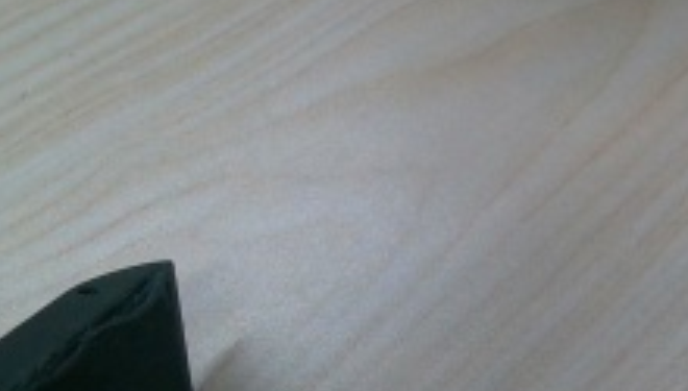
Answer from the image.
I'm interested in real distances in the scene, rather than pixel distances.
distance the spot at (583, 20) and the spot at (198, 10)
Tell me briefly. -> ~7.3 cm
How long would a straight line from the spot at (283, 264) to the spot at (79, 32) be? Tell me briefly. -> 6.5 cm or so.
What's the camera's distance to the spot at (79, 32)? Tell me briefly. -> Estimated at 14.0 cm.
depth from camera for the spot at (583, 117)
Tell me briefly. -> It's about 11.4 cm away.
which one is more distant the spot at (198, 10) or the spot at (614, 233)
Tell me briefly. -> The spot at (198, 10), I'd say.
How far does the spot at (283, 264) lie from the point of view of this shot? Tell me briefly. -> I'd say 10.8 cm.
